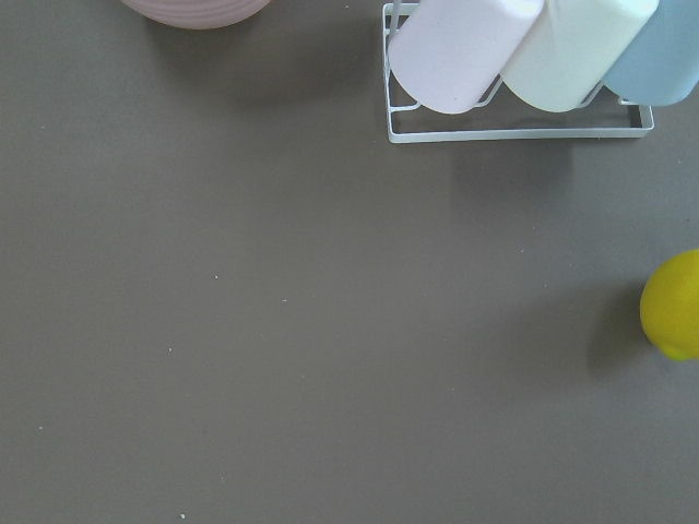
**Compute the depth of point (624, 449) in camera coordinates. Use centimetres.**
38.4 centimetres

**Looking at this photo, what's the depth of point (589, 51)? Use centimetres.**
31.5 centimetres

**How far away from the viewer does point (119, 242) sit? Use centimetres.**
40.9 centimetres

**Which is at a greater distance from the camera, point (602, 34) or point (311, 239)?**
Point (311, 239)

